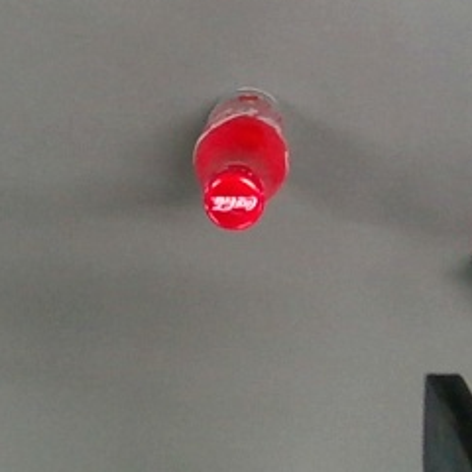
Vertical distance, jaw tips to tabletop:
0.371 meters.
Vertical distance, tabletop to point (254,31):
0.000 meters.
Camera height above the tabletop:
0.513 meters.
